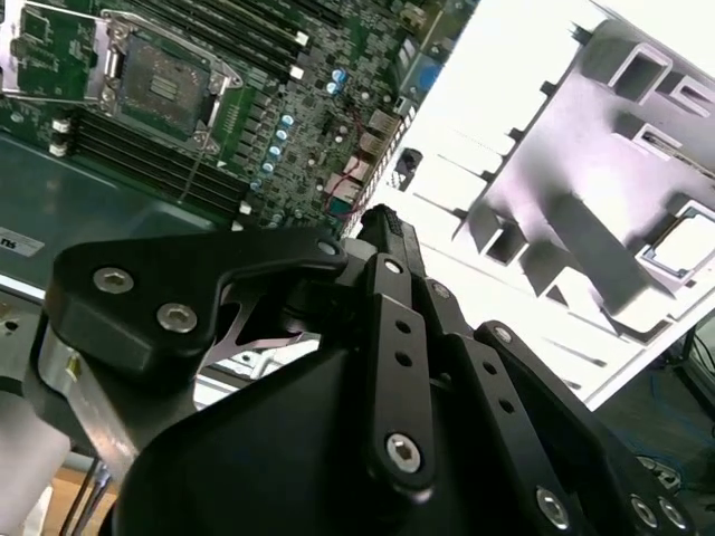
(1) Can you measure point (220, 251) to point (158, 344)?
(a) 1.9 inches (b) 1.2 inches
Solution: b
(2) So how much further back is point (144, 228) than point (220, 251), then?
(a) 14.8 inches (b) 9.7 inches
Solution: b
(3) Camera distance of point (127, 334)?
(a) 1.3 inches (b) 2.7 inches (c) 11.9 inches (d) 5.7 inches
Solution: b
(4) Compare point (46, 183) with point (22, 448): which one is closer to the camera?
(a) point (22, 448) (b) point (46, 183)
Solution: b
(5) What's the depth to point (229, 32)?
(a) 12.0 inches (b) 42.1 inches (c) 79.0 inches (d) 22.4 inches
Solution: a
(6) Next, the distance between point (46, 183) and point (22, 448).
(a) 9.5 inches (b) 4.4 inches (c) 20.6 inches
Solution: a
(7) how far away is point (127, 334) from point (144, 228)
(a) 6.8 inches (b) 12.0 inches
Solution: b
